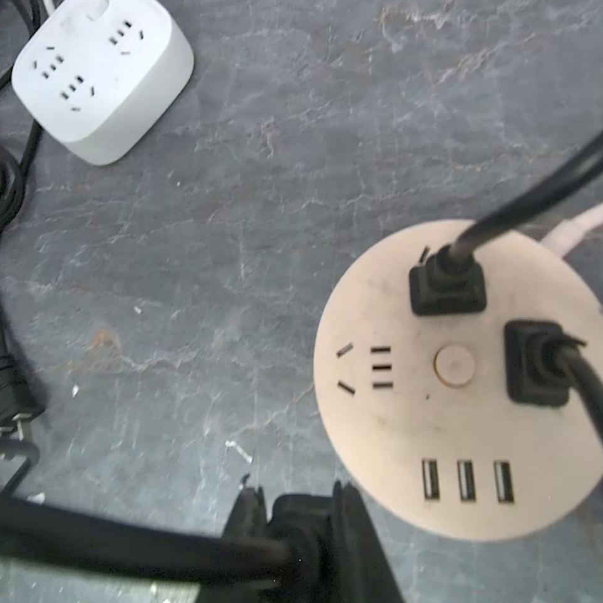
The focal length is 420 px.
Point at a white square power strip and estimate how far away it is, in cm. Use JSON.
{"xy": [103, 68], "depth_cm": 24.8}
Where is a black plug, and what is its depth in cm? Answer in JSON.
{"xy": [14, 407], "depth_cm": 22.3}
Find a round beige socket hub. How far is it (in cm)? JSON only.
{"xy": [477, 465], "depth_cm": 14.8}
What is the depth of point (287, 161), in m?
0.233
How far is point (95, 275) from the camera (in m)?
0.249
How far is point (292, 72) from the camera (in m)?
0.248
